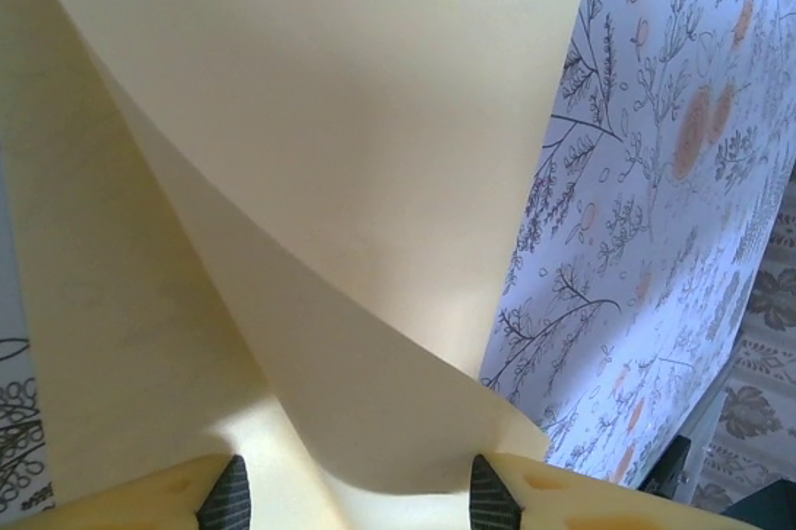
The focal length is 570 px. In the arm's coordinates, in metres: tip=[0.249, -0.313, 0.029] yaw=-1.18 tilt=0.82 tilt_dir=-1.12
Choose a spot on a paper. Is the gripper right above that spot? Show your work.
Paper: pixel (305, 108)
Spot straight below the gripper: (329, 459)
Offset right in the image ≈ 0.003 m
Offset up in the image ≈ 0.058 m
Image right, in the arm's axes = (cos(yaw), sin(yaw)) = (cos(-1.18), sin(-1.18)) = (0.381, -0.925)
Image up, in the arm's axes = (-sin(yaw), cos(yaw)) = (0.925, 0.381)
Move = offset right × image right + offset up × image up = 0.003 × (0.381, -0.925) + 0.058 × (0.925, 0.381) = (0.055, 0.019) m
Goal = tip + move = (0.249, -0.313) + (0.055, 0.019) = (0.304, -0.294) m
Distance to move = √(0.055² + 0.019²) = 0.058 m
Lined up (within 0.02 m)? 0.058 ≥ 0.02, so no
